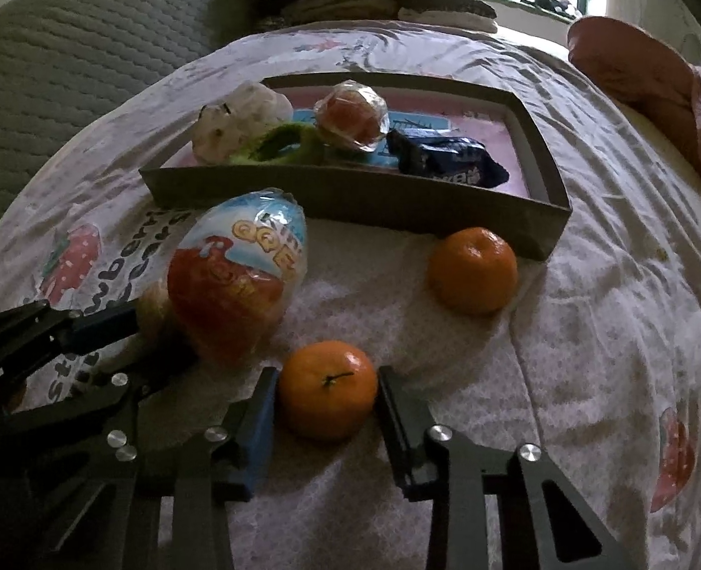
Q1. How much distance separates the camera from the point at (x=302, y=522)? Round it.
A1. Maybe 9 centimetres.

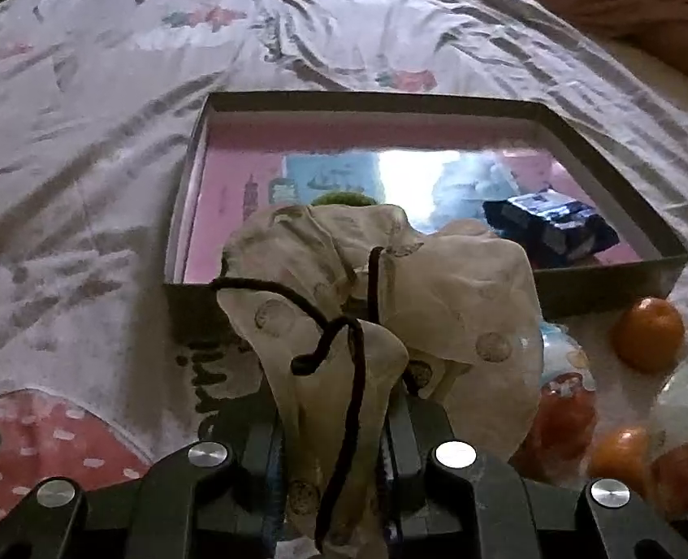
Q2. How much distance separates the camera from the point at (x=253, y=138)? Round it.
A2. Maybe 37 centimetres.

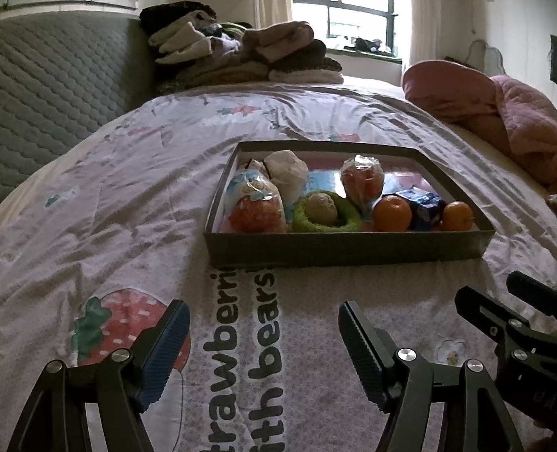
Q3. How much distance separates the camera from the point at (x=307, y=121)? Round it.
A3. Maybe 54 centimetres.

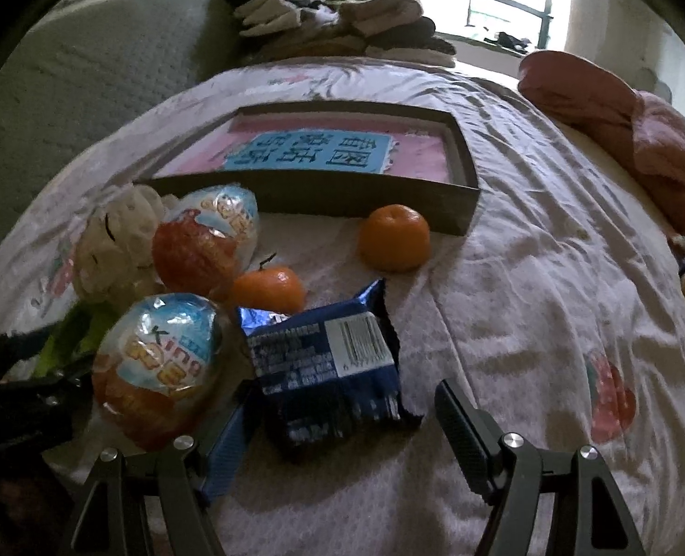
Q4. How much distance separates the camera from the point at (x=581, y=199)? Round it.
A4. Maybe 23 centimetres.

